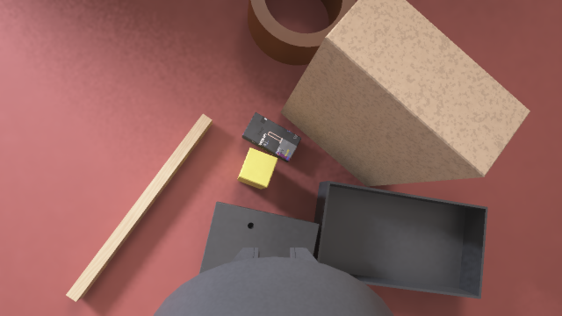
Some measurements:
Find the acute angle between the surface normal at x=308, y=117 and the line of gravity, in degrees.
roughly 90 degrees
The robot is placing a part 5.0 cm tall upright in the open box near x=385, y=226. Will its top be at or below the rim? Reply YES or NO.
NO
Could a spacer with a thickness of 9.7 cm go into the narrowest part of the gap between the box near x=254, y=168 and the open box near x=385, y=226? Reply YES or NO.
NO
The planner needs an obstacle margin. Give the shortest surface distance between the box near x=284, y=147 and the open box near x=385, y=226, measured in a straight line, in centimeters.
roughly 3.9 cm
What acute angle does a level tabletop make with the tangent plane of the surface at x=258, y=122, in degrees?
roughly 0 degrees
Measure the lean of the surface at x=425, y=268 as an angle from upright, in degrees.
roughly 90 degrees
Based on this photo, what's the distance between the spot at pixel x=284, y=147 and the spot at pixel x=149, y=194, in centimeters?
roughly 13.4 cm
